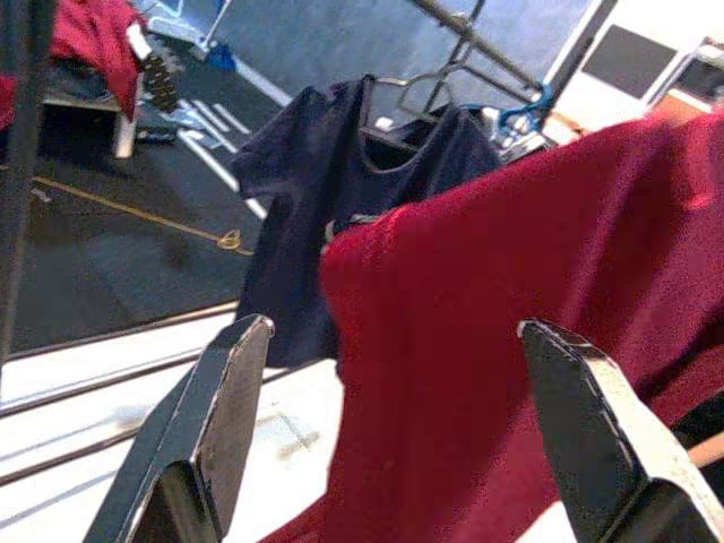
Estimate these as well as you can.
Of the two, the spot at pixel [59, 441] and the spot at pixel [121, 327], which one is farther back? Answer: the spot at pixel [121, 327]
Is the spot at pixel [535, 356] nearer the camera than the spot at pixel [353, 171], or is it the reverse? Answer: the spot at pixel [535, 356]
What distance is the spot at pixel [15, 506] from the camera at in inches? Answer: 29.2 inches
Along the viewing direction, how far away is the spot at pixel [229, 414] in inches? Answer: 3.2 inches
What's the distance from my viewpoint to the spot at pixel [571, 381] in inches? Answer: 3.4 inches
Could you tell me how far apart the spot at pixel [59, 441] and the spot at pixel [571, 381] really are in inches? Answer: 39.2 inches
